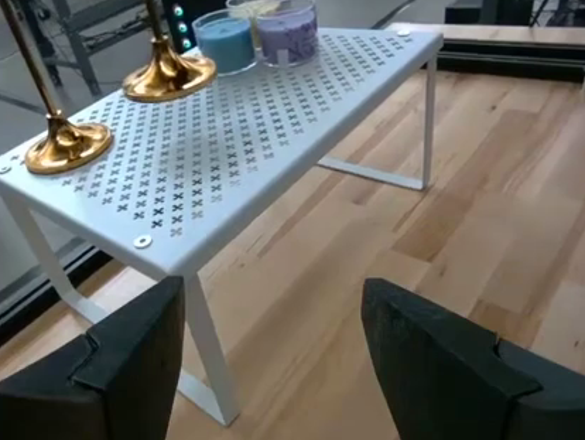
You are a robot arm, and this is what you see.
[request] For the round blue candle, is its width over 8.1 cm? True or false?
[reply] false
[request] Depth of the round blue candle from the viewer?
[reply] Looks like 39.8 cm.
